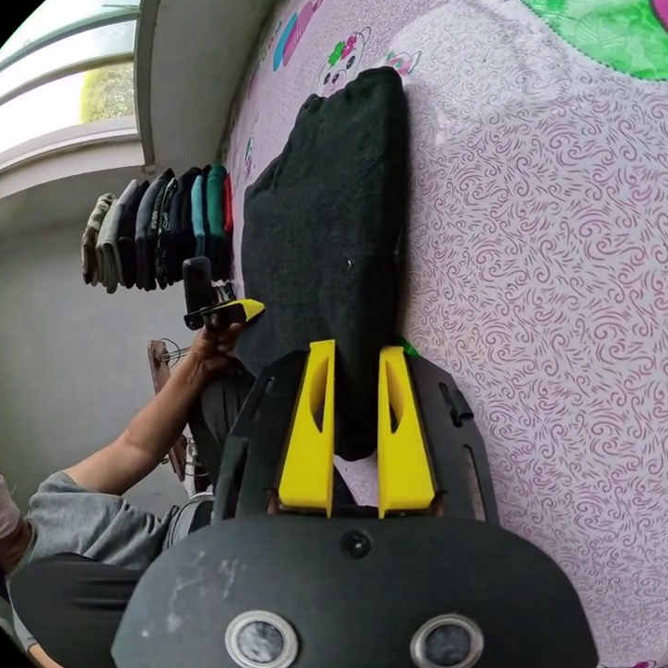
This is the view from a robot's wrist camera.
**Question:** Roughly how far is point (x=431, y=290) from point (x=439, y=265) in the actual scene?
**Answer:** Roughly 0.019 m in a straight line.

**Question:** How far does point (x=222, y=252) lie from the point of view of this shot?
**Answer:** It's roughly 1.089 m from the lens.

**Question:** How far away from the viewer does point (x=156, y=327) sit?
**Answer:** It's roughly 2.077 m from the lens.

